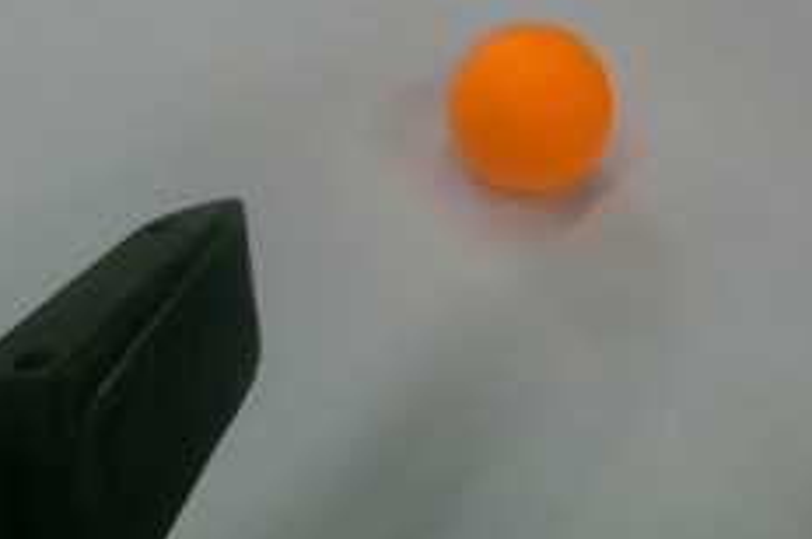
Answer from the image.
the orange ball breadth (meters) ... 0.04
